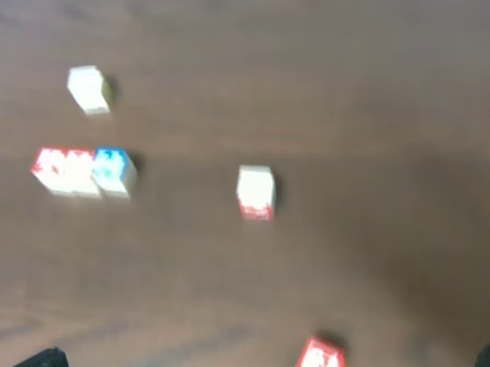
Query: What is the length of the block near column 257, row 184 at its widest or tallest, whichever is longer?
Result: 5.1 centimeters.
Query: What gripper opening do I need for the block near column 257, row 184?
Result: 3.5 centimeters.
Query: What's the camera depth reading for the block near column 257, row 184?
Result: 39.0 centimeters.
